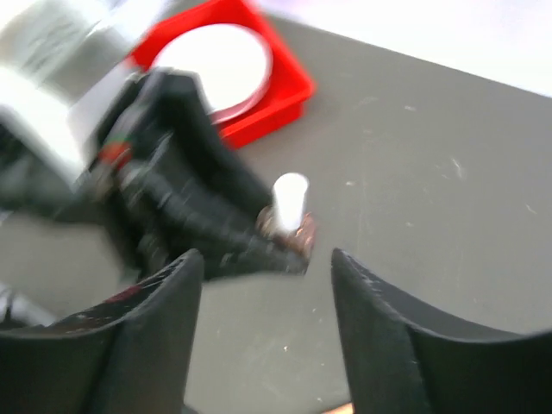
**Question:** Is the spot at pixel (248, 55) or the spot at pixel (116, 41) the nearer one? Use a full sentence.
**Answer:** Between the spot at pixel (248, 55) and the spot at pixel (116, 41), the one closer to the camera is the spot at pixel (116, 41).

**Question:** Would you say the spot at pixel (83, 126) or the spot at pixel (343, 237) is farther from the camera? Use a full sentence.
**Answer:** Seen from the camera, of the spot at pixel (83, 126) and the spot at pixel (343, 237) the further one is the spot at pixel (343, 237).

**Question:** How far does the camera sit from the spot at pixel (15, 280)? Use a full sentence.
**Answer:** Relative to the camera, the spot at pixel (15, 280) sits at a depth of 54.8 cm.

